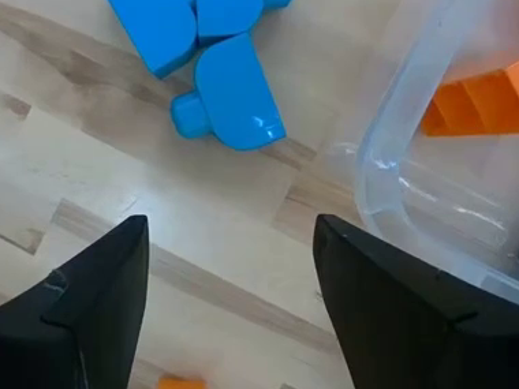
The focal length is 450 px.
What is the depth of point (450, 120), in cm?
24.1
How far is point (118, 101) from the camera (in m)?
0.286
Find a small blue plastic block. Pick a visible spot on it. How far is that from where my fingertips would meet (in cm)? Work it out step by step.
Where the fingertips would meet: at (243, 238), depth ≈ 10.9 cm
Small blue plastic block: at (227, 109), depth ≈ 25.3 cm
Ahead = object depth - fingertip depth = 25.3 - 10.9 = 14.4 cm
Right of the fingertips ≈ 0.5 cm
Down from the fingertips ≈ -4.8 cm
Total distance = sqrt(ahead^2 + right^2 + down^2) = sqrt(14.4^2 + 0.5^2 + (-4.8)^2) = 15.2 cm
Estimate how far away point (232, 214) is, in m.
0.287
